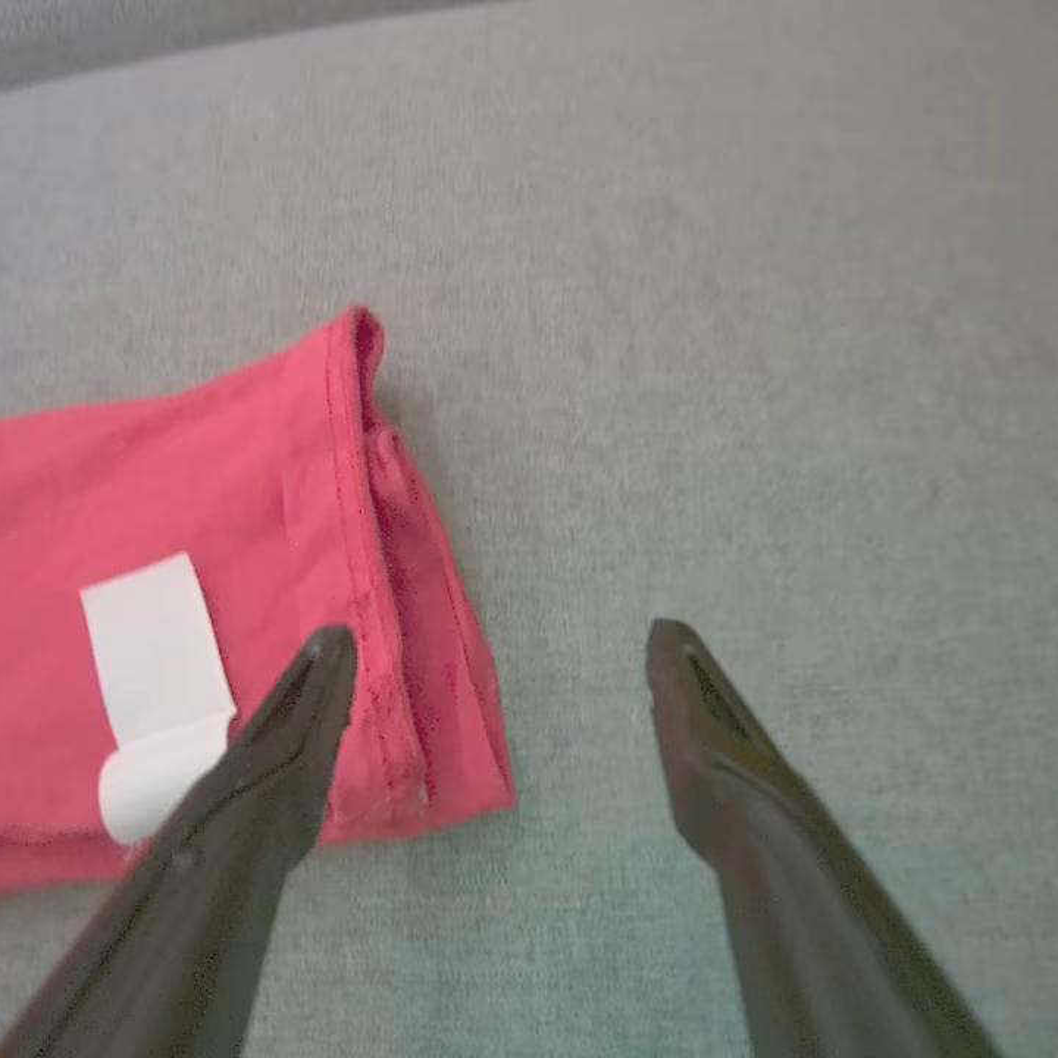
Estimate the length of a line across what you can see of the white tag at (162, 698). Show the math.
True size ≈ 2.6 cm
Endpoints: (105, 703), (231, 693)
Size in the image = √((231 - 105)² + (703 - 693)²) = 126 px
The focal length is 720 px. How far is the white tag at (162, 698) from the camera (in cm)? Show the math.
Distance from the camera = focal length × true size / size in the image = 720 × 2.6 / 126 = 14.9 cm
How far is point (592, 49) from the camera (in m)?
0.253
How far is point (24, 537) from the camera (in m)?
0.168
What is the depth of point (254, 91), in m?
0.264
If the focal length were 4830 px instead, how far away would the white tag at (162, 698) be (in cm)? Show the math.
Distance from the camera = focal length × true size / size in the image = 4830 × 2.6 / 126 = 99.7 cm
